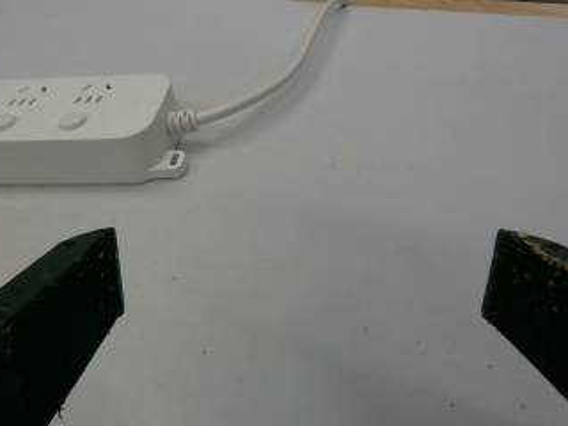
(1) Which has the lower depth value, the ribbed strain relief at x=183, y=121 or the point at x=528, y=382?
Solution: point at x=528, y=382
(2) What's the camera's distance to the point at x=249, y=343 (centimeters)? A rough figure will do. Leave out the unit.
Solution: 14
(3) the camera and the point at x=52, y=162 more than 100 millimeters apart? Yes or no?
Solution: Yes
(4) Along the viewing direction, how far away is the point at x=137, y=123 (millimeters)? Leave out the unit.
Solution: 193
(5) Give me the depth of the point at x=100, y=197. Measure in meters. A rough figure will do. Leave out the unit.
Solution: 0.20
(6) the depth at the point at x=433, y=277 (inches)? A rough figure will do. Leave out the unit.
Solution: 6
